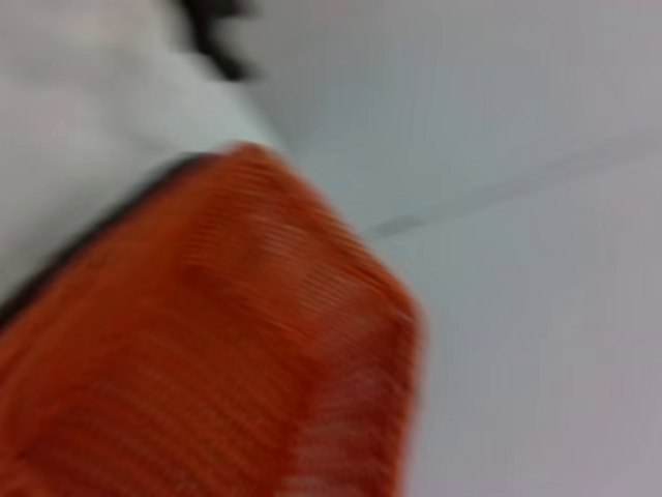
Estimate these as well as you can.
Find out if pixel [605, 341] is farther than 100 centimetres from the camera no
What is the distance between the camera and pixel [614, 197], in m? 0.617 metres
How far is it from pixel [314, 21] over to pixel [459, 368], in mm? 393 millimetres
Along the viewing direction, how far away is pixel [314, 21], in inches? 26.4 inches
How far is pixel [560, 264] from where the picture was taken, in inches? 25.5 inches
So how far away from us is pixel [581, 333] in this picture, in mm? 587 millimetres
